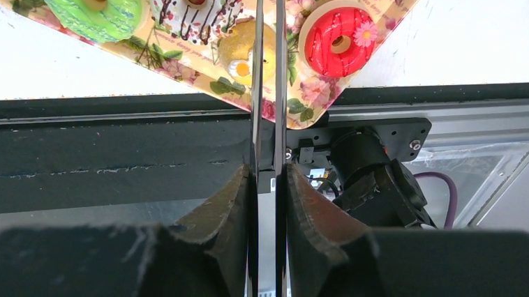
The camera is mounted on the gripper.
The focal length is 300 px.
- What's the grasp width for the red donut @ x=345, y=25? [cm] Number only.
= 5.8
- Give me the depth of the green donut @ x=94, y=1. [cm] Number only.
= 21.5
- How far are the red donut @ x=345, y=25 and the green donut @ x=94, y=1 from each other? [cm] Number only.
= 19.0
